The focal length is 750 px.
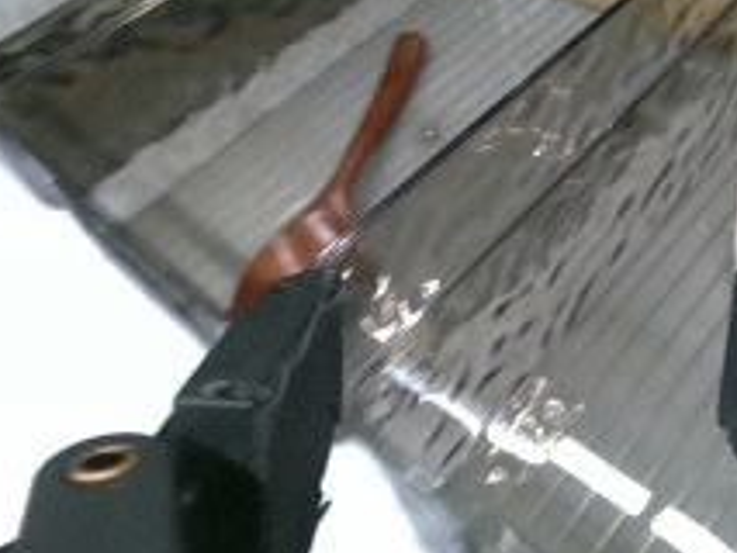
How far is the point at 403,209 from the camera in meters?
0.20

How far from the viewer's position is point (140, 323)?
29.6 centimetres

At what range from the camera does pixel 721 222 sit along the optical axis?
0.26m

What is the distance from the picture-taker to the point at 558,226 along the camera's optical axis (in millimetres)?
205

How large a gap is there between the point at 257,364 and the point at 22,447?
0.754 feet

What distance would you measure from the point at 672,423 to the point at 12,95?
0.26 m

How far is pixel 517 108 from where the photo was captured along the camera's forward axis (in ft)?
0.72

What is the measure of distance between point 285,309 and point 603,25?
18.2 centimetres

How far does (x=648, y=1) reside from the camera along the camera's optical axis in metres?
0.24

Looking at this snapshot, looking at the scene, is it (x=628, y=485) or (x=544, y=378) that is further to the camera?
(x=544, y=378)

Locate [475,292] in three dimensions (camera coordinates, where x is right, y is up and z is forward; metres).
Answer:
(0.028, -0.004, 0.188)

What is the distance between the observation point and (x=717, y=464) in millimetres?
211

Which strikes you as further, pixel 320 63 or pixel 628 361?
pixel 320 63

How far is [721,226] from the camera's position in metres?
0.26

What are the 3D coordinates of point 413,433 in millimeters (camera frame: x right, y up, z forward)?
(12, -41, 199)

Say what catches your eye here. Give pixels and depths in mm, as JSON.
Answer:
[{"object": "wooden spoon", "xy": [333, 191], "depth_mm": 297}]

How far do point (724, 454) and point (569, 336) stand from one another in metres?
0.06

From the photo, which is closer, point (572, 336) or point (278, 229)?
point (572, 336)
